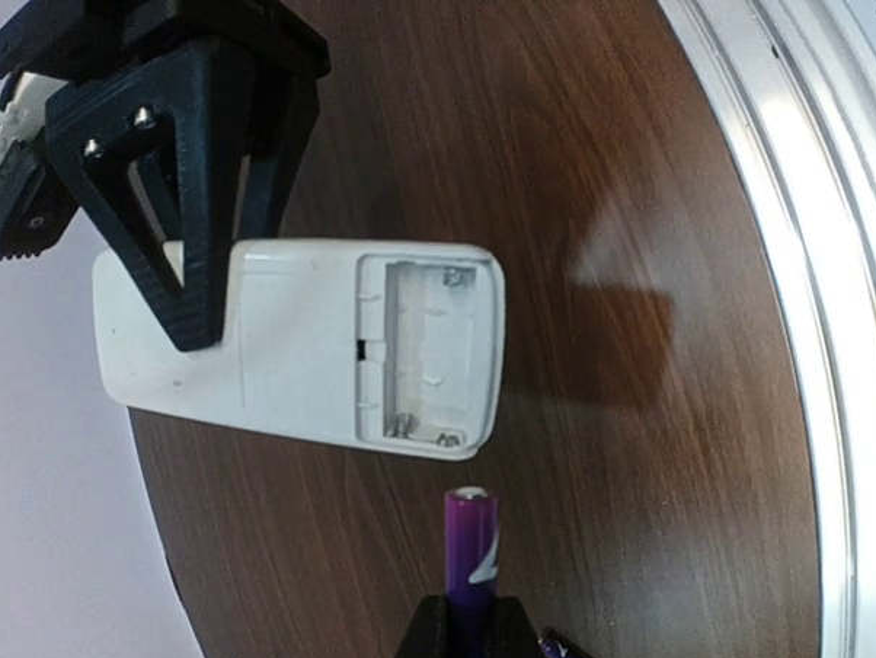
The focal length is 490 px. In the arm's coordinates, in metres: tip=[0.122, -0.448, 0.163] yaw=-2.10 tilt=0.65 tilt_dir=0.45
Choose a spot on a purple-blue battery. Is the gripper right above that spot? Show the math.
Purple-blue battery: pixel (473, 534)
Spot straight below the gripper: (470, 618)
Error right in the picture ≈ 0.005 m
Error up in the picture ≈ 0.024 m
Picture right, in the arm's axes = (cos(yaw), sin(yaw)) = (cos(-2.10), sin(-2.10)) = (-0.505, -0.863)
Picture up, in the arm's axes = (-sin(yaw), cos(yaw)) = (0.863, -0.505)
Move = error right × picture right + error up × picture up = 0.005 × (-0.505, -0.863) + 0.024 × (0.863, -0.505) = (0.018, -0.016) m
New position = tip + move = (0.122, -0.448) + (0.018, -0.016) = (0.140, -0.464) m
Distance to move = √(0.018² + (-0.016)²) = 0.024 m
Lined up (within 0.02 m)? 0.024 ≥ 0.02, so no
